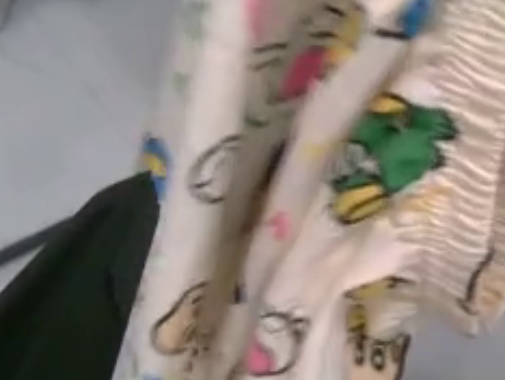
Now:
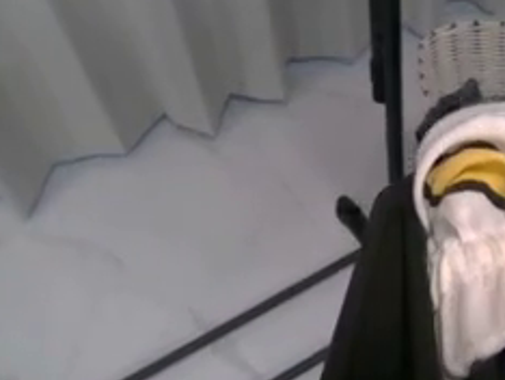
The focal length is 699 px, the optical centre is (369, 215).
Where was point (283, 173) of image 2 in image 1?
[89, 77]
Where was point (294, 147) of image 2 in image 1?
[104, 48]
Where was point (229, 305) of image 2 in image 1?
[10, 229]
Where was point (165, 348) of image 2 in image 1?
out of view
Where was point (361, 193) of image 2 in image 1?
hidden
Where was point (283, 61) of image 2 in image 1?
out of view
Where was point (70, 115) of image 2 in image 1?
out of view
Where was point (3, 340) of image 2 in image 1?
out of view
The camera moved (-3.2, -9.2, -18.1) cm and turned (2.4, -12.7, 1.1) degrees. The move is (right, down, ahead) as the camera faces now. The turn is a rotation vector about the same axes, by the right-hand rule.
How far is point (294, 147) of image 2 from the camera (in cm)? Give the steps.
Match in image 1: (104, 48)
Lens distortion: small
Without the rotation = (104, 48) rotated by (-2.4, 12.7, -1.1) degrees = (269, 90)
Disparity in y = 90 − 147 = -57 px
Pixels from centre = 90 − 215 = -125 px
Depth = (focal length × move down − pixels from centre × move ahead) / disparity = (699 × (-9.2) − (-125) × (-18.1)) / (-57) = (-6430.8 − 2262.5) / (-57) = -8693.3 / (-57) = 152.5 cm
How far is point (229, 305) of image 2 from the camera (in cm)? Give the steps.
Match in image 1: (10, 229)
Lens distortion: small
Without the rotation = (10, 229) rotated by (-2.4, 12.7, -1.1) degrees = (189, 261)
Disparity in y = 261 − 305 = -44 px
Pixels from centre = 261 − 215 = 46 px
Depth = (focal length × move down − pixels from centre × move ahead) / disparity = (699 × (-9.2) − 46 × (-18.1)) / (-44) = (-6430.8 − (-832.6)) / (-44) = -5598.2 / (-44) = 127.2 cm
